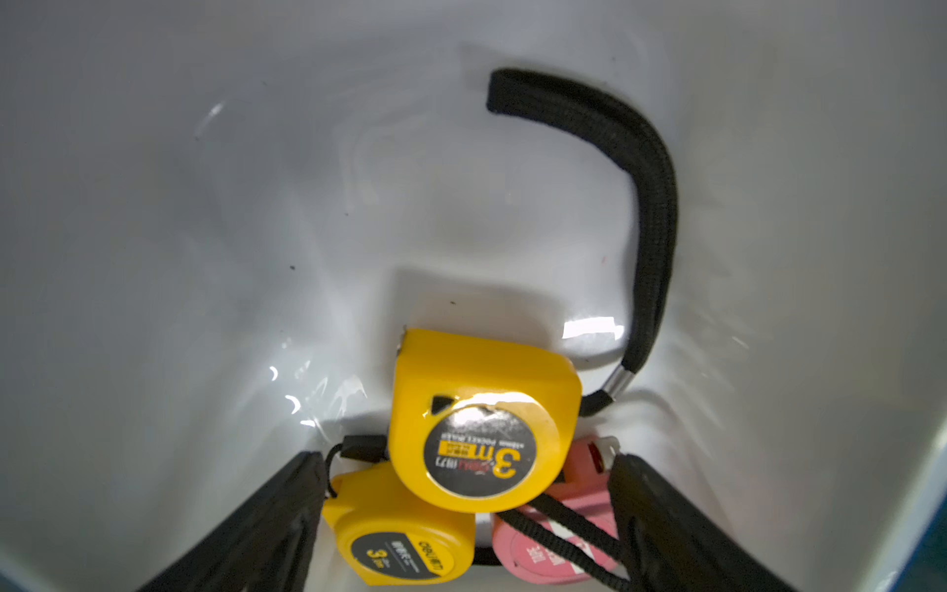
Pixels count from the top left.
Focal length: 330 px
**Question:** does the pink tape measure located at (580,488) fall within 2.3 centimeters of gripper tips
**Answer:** nope

